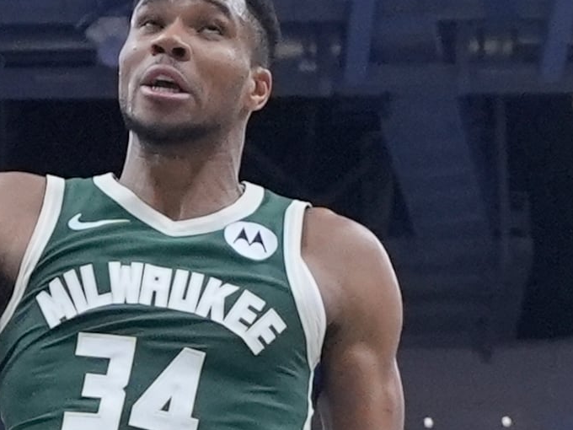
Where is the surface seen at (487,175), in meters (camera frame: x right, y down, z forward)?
(1.44, -0.28, 13.19)

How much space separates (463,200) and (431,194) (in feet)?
0.75

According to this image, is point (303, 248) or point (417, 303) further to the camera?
point (417, 303)

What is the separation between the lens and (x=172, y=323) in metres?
2.24

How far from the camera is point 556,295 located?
14.6 meters

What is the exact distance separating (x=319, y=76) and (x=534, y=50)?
1.35m

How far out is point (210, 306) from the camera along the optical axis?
2.25 m

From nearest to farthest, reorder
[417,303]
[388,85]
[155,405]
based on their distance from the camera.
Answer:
[155,405] < [388,85] < [417,303]

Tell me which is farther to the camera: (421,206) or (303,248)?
(421,206)

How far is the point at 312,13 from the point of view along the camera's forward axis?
34.7 ft

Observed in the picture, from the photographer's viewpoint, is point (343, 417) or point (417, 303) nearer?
point (343, 417)

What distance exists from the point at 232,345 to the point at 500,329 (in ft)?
39.7

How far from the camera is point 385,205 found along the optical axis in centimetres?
1347

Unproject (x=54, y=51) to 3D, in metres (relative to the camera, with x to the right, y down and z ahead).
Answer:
(-1.45, -1.02, 11.29)

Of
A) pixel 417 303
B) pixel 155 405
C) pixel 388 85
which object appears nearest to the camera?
pixel 155 405

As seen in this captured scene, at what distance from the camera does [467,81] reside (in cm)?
1115

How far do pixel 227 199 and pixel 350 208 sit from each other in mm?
11562

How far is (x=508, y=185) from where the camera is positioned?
13412 mm

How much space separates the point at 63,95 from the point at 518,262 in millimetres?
3583

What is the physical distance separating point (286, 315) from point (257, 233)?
14 cm

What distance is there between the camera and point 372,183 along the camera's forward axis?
13637mm

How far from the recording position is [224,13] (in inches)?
97.4

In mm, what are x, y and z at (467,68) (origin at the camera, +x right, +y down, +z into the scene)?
(1097, -891, 11135)
